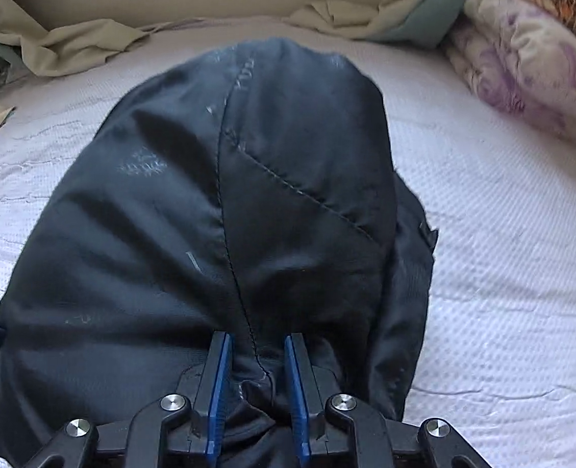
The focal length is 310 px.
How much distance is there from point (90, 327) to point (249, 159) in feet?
0.351

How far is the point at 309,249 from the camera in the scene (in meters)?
0.130

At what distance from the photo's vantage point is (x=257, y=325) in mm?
129

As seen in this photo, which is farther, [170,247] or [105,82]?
[105,82]

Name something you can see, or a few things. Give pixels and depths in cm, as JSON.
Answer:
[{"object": "dark navy padded jacket", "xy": [240, 202], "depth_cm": 13.7}]

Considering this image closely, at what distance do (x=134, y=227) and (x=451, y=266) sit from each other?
0.730ft

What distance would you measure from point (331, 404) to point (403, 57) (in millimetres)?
588

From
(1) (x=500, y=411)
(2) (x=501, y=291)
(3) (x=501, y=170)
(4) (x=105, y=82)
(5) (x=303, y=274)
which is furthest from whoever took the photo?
(4) (x=105, y=82)

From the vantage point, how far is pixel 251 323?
0.129m

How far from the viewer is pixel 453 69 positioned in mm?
481

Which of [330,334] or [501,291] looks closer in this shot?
[330,334]

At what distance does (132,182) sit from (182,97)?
0.061m

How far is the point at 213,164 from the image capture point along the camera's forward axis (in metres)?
0.143

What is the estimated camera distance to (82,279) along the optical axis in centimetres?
12.9

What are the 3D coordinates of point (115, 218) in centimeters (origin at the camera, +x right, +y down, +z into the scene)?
(-8.4, -0.9, 13.9)

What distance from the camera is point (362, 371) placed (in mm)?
122

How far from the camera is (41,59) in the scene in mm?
550

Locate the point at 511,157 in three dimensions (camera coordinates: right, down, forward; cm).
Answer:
(28.2, -10.3, 31.9)
